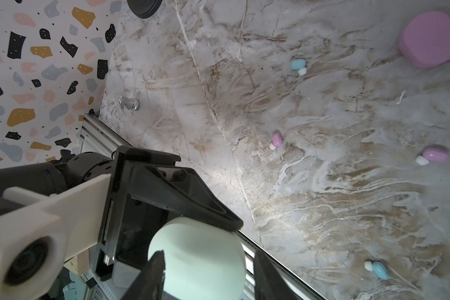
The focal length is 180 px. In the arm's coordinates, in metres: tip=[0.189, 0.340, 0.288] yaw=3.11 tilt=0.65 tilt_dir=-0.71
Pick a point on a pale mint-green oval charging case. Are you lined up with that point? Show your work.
Pale mint-green oval charging case: at (200, 266)
Going straight down, the gripper lands at: (220, 246)
Offset right in the picture ≈ -0.011 m
Offset up in the picture ≈ -0.011 m
Picture right, in the arm's axes = (cos(yaw), sin(yaw)) = (cos(3.11), sin(3.11)) = (-1.000, 0.032)
Picture up, in the arm's axes = (-sin(yaw), cos(yaw)) = (-0.032, -1.000)
Move = offset right × picture right + offset up × picture up = -0.011 × (-1.000, 0.032) + (-0.011) × (-0.032, -1.000) = (0.011, 0.011) m
New position = tip + move = (0.189, 0.340) + (0.011, 0.011) = (0.200, 0.351) m
Length of the move = √(0.011² + 0.011²) = 0.016 m
Lined up (within 0.02 m)? 0.016 < 0.02, so yes
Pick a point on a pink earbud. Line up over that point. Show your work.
Pink earbud: at (276, 140)
Going straight down, the gripper lands at: (220, 246)
Offset right in the picture ≈ -0.013 m, ignoring height (the point only appears right of the landing spot because of the viewpoint)
Offset up in the picture ≈ 0.060 m
Picture right, in the arm's axes = (cos(yaw), sin(yaw)) = (cos(3.11), sin(3.11)) = (-1.000, 0.032)
Picture up, in the arm's axes = (-sin(yaw), cos(yaw)) = (-0.032, -1.000)
Move = offset right × picture right + offset up × picture up = -0.013 × (-1.000, 0.032) + 0.060 × (-0.032, -1.000) = (0.011, -0.060) m
New position = tip + move = (0.189, 0.340) + (0.011, -0.060) = (0.200, 0.280) m
Length of the move = √(0.011² + (-0.060)²) = 0.061 m
Lined up before the move (within 0.02 m)? 0.061 ≥ 0.02, so no
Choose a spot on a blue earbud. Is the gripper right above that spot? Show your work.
Blue earbud: at (377, 270)
Going straight down, the gripper lands at: (220, 246)
Offset right in the picture ≈ 0.132 m
Offset up in the picture ≈ -0.118 m
Picture right, in the arm's axes = (cos(yaw), sin(yaw)) = (cos(3.11), sin(3.11)) = (-1.000, 0.032)
Picture up, in the arm's axes = (-sin(yaw), cos(yaw)) = (-0.032, -1.000)
Move = offset right × picture right + offset up × picture up = 0.132 × (-1.000, 0.032) + (-0.118) × (-0.032, -1.000) = (-0.128, 0.122) m
New position = tip + move = (0.189, 0.340) + (-0.128, 0.122) = (0.061, 0.462) m
Length of the move = √((-0.128)² + 0.122²) = 0.177 m
Lined up (within 0.02 m)? 0.177 ≥ 0.02, so no
